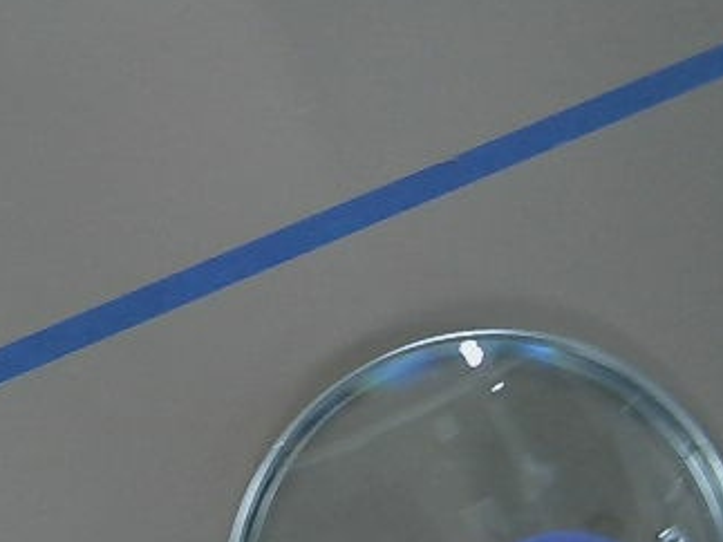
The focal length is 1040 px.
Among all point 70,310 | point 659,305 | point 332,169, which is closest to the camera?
point 70,310

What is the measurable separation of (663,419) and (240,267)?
0.485 feet

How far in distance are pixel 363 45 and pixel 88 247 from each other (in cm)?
10.9

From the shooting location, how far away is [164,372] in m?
0.32

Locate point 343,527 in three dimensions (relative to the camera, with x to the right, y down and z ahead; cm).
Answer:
(-0.6, 8.1, 32.5)

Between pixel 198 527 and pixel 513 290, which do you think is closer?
pixel 198 527

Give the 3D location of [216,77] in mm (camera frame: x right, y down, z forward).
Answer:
(-46, -61, 325)

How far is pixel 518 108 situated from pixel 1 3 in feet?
0.55

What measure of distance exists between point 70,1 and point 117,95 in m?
0.03

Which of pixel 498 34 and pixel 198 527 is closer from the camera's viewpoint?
pixel 198 527

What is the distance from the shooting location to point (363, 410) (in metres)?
0.33

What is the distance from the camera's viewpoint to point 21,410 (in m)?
0.30

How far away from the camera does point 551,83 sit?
1.153ft

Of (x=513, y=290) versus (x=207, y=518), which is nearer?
(x=207, y=518)

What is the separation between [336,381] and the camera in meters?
0.33

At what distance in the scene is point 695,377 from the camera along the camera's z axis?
0.36m

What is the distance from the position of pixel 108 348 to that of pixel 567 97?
6.68 inches

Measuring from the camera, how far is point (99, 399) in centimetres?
31.0

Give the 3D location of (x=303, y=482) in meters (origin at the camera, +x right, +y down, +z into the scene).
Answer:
(-0.018, 0.066, 0.323)

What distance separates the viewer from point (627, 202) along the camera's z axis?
13.98 inches

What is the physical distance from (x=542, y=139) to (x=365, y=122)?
5.9 centimetres

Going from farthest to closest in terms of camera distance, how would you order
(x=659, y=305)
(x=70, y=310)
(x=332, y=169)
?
(x=659, y=305), (x=332, y=169), (x=70, y=310)

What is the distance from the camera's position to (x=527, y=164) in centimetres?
34.8
